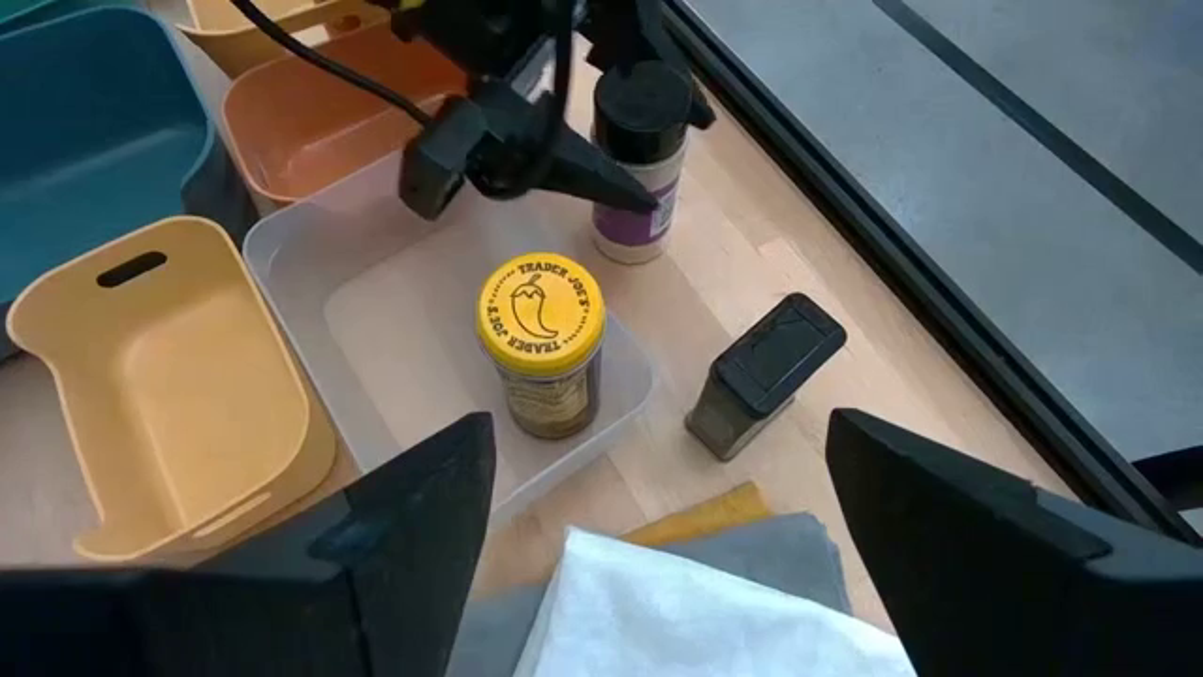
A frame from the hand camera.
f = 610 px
Operator: In this wrist-camera shot, is the yellow tray at [198, 424] to the right or the left of the white cloth at [645, 614]?
Robot: Left.
Operator: Moving the yellow tray at [198, 424] horizontally to reach the yellow-capped spice jar: right or left?
Robot: Right.
Operator: In the robot's view, is the yellow-capped spice jar wider than 8 cm?
Robot: Nope.
Operator: As seen in the frame, should the yellow-capped spice jar be carried up or down to reach the white cloth at [645, 614]?
Robot: Down.
Operator: The yellow tray at [198, 424] stays where it is. Does the yellow-capped spice jar need to move up or down in the image to get there?
Robot: Down.
